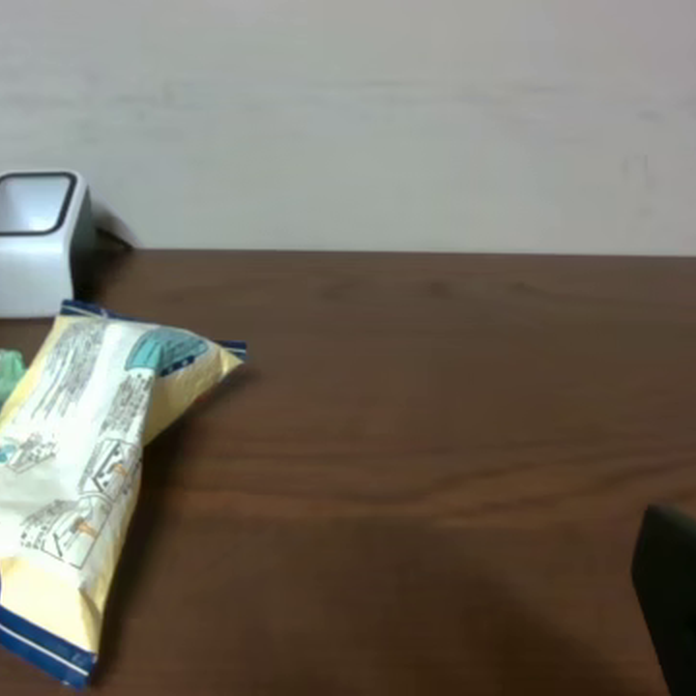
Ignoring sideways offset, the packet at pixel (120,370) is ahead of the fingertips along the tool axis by 8.7 inches.
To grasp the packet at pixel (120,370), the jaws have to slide left.
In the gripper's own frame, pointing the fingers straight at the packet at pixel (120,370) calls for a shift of 3.8 inches left and 3.0 inches down.
